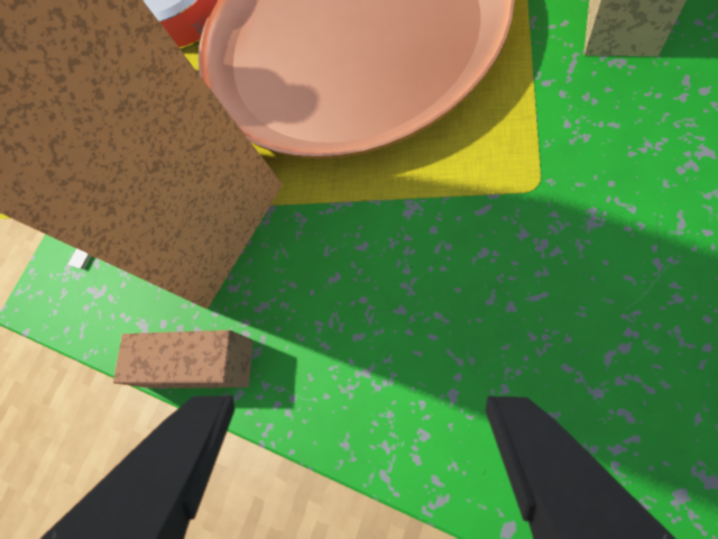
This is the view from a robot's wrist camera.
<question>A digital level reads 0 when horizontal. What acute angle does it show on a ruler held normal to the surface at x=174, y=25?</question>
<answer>0 deg</answer>
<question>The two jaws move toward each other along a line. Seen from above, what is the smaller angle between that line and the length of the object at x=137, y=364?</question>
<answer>1 deg</answer>
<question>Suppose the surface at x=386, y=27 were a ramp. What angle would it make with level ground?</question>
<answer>0 deg</answer>
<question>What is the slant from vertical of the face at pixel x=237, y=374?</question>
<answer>0 deg</answer>
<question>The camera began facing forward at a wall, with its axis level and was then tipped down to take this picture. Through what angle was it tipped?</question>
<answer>67 deg</answer>
